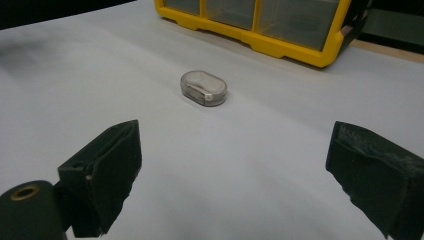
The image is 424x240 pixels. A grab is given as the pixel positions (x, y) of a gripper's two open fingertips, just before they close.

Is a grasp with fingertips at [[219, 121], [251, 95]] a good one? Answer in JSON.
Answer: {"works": false, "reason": "misses"}

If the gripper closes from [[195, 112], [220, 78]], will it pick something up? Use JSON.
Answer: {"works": true}

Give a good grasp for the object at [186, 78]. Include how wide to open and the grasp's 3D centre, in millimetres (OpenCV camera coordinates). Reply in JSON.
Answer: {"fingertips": [[186, 110], [220, 76]], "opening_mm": 84, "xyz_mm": [-8, -35, 278]}

